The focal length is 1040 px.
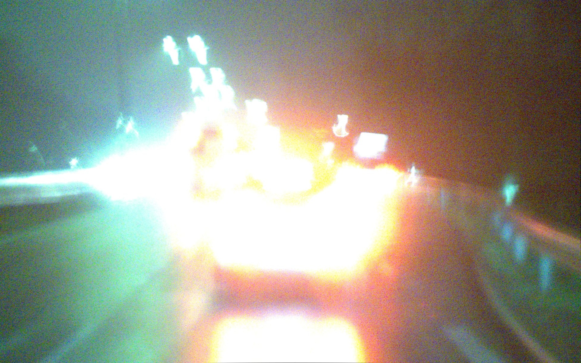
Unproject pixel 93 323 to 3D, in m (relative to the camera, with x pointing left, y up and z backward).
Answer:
(1.86, -1.39, -9.90)

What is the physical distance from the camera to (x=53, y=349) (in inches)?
336

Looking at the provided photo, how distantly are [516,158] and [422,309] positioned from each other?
1930 cm

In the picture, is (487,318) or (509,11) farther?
(509,11)

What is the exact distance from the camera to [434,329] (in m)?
9.83

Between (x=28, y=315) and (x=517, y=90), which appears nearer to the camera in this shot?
(x=28, y=315)

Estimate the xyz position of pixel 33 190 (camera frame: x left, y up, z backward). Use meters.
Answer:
(7.41, -0.37, -30.07)

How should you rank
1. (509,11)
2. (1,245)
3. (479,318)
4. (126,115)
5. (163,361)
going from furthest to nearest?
(126,115)
(509,11)
(1,245)
(479,318)
(163,361)

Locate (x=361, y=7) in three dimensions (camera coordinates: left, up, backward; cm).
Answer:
(-378, 885, -5407)

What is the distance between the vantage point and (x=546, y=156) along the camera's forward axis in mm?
34544

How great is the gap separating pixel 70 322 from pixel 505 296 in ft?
15.9

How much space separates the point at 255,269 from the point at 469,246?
29.2ft

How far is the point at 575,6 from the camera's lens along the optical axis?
30.0m

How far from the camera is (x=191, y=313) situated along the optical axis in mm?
10700

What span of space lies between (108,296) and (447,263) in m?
6.21

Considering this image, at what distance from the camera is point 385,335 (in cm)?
935

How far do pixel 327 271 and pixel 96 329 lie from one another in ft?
9.50

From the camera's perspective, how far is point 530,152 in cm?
2950

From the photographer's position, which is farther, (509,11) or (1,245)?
(509,11)

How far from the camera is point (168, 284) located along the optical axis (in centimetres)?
1307

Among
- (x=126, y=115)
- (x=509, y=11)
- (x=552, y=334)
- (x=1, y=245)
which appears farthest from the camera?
(x=126, y=115)

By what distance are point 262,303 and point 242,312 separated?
0.57 m

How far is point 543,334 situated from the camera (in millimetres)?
9249
